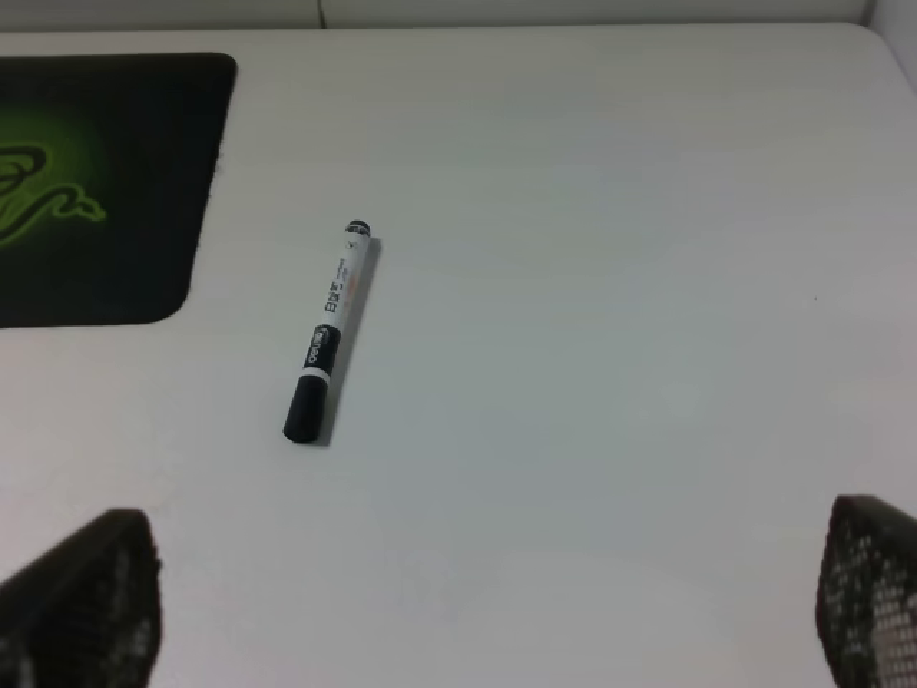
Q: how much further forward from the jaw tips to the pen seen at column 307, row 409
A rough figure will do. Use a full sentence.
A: The along-axis distance from the fingertips to the pen seen at column 307, row 409 works out to 27 cm.
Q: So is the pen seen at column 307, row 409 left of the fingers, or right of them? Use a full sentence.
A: With the gripper as reference, the pen seen at column 307, row 409 sits to the left.
